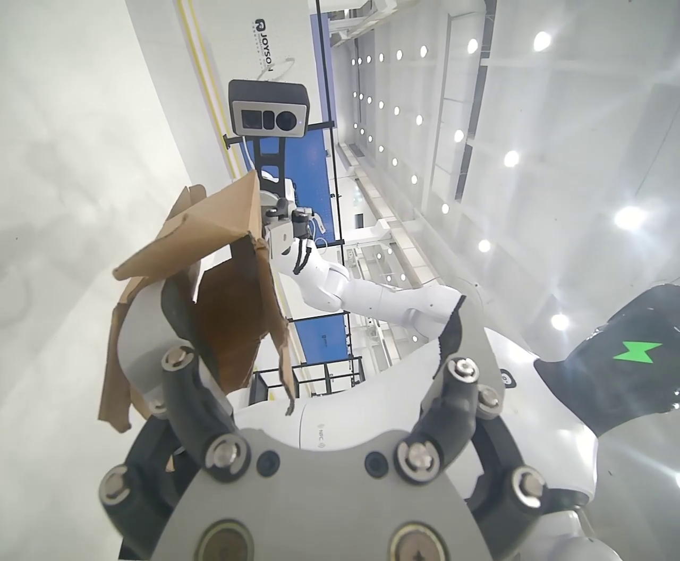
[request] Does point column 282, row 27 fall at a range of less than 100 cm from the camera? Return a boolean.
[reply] false
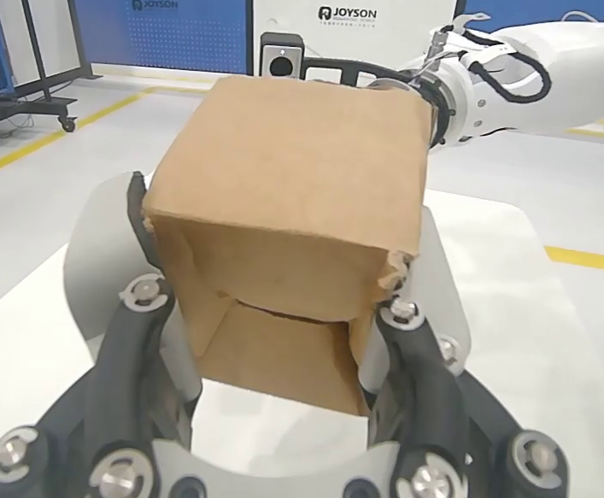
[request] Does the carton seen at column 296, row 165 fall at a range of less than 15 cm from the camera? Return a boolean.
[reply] true
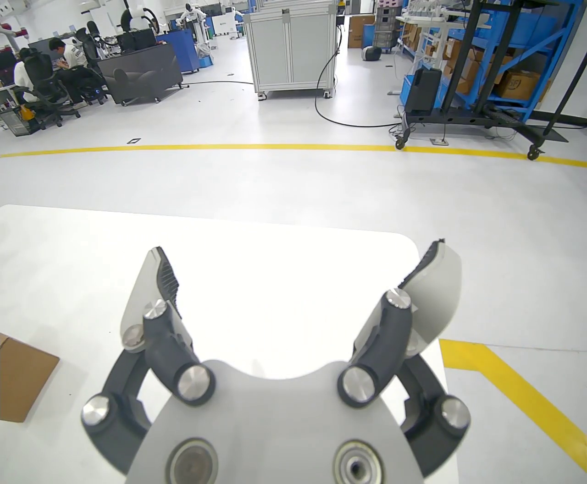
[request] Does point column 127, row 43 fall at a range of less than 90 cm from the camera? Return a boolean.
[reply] false
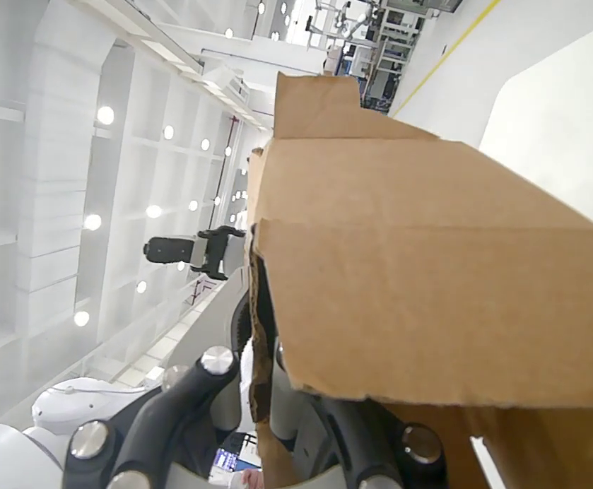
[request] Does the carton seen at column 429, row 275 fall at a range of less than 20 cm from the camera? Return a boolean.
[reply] true
